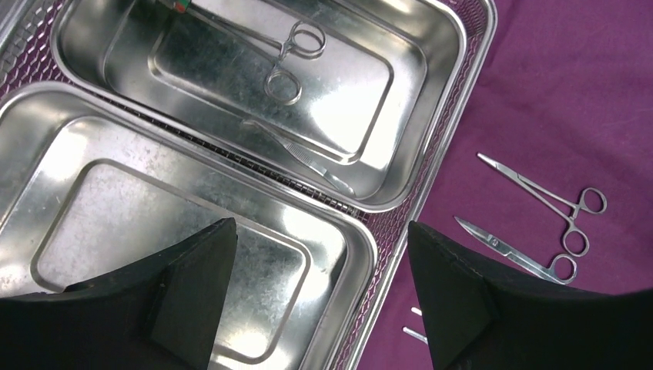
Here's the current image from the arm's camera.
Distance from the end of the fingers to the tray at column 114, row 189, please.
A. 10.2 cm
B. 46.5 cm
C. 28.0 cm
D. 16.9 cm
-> D.
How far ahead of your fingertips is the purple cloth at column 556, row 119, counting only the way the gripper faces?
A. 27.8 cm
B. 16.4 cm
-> B.
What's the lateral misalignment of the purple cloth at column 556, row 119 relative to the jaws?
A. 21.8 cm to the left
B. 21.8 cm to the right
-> B.
